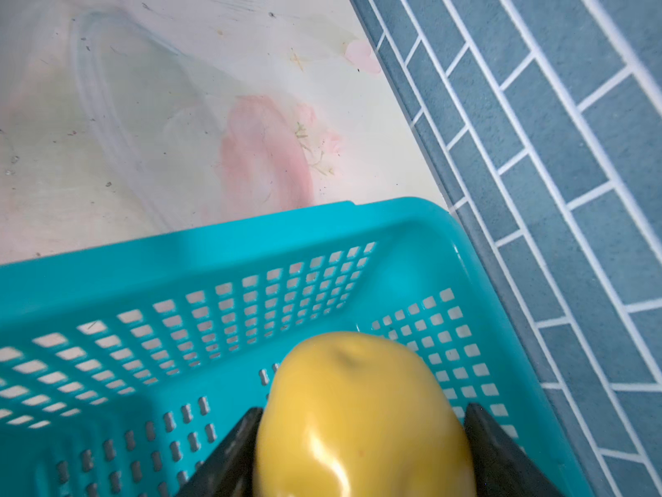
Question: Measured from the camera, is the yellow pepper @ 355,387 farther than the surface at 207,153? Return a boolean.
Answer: false

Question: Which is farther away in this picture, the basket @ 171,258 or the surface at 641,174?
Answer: the surface at 641,174

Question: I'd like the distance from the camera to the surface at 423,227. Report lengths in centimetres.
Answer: 15.3 centimetres

